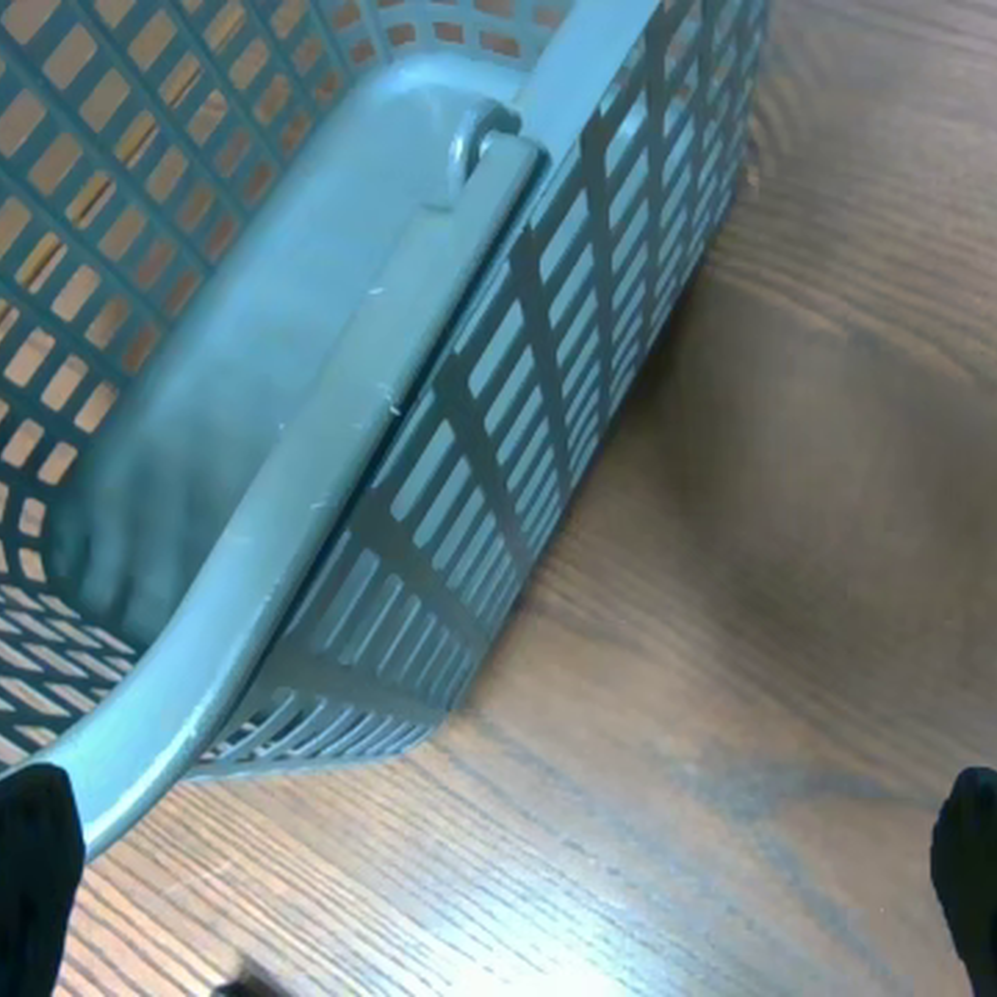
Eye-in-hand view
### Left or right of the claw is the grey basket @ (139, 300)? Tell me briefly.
Measured against the claw, the grey basket @ (139, 300) lies left.

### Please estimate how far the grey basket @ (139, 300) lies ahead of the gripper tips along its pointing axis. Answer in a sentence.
The approach depth from the fingertips to the grey basket @ (139, 300) is about 36.9 centimeters.

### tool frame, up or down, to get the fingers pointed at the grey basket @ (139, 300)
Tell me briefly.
It's down.

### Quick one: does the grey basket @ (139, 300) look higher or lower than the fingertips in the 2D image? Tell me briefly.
In the 2D image, the grey basket @ (139, 300) appears higher than the fingertips.

